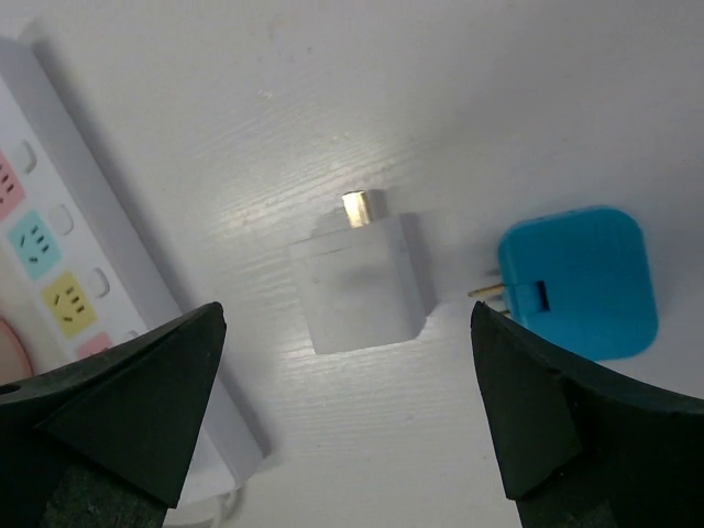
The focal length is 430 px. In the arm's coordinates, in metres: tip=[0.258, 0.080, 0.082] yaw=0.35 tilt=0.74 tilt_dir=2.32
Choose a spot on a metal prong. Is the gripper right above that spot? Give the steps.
Metal prong: pixel (355, 200)
Spot straight below the gripper: (385, 283)
Offset right in the picture ≈ -0.018 m
Offset up in the picture ≈ 0.035 m
Picture right, in the arm's axes = (cos(yaw), sin(yaw)) = (cos(0.35), sin(0.35)) = (0.939, 0.343)
Picture up, in the arm's axes = (-sin(yaw), cos(yaw)) = (-0.343, 0.939)
Move = offset right * picture right + offset up * picture up = -0.018 * (0.939, 0.343) + 0.035 * (-0.343, 0.939) = (-0.029, 0.027) m
New position = tip + move = (0.258, 0.080) + (-0.029, 0.027) = (0.229, 0.107) m
Distance to move = sqrt((-0.029)^2 + 0.027^2) = 0.040 m
Lined up (within 0.02 m)? 0.040 >= 0.02, so no
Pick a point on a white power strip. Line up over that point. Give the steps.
White power strip: pixel (96, 288)
Spot straight below the gripper: (385, 283)
Offset right in the picture ≈ -0.173 m
Offset up in the picture ≈ -0.017 m
Picture right, in the arm's axes = (cos(yaw), sin(yaw)) = (cos(0.35), sin(0.35)) = (0.939, 0.343)
Picture up, in the arm's axes = (-sin(yaw), cos(yaw)) = (-0.343, 0.939)
Move = offset right * picture right + offset up * picture up = -0.173 * (0.939, 0.343) + (-0.017) * (-0.343, 0.939) = (-0.157, -0.075) m
New position = tip + move = (0.258, 0.080) + (-0.157, -0.075) = (0.101, 0.005) m
Distance to move = sqrt((-0.157)^2 + (-0.075)^2) = 0.174 m
Lined up to begin with (within 0.02 m)? 0.174 >= 0.02, so no
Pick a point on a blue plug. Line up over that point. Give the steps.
Blue plug: pixel (575, 274)
Spot straight below the gripper: (385, 283)
Offset right in the picture ≈ 0.078 m
Offset up in the picture ≈ 0.007 m
Picture right, in the arm's axes = (cos(yaw), sin(yaw)) = (cos(0.35), sin(0.35)) = (0.939, 0.343)
Picture up, in the arm's axes = (-sin(yaw), cos(yaw)) = (-0.343, 0.939)
Move = offset right * picture right + offset up * picture up = 0.078 * (0.939, 0.343) + 0.007 * (-0.343, 0.939) = (0.071, 0.033) m
New position = tip + move = (0.258, 0.080) + (0.071, 0.033) = (0.329, 0.113) m
Distance to move = sqrt(0.071^2 + 0.033^2) = 0.078 m
Lined up to begin with (within 0.02 m)? 0.078 >= 0.02, so no
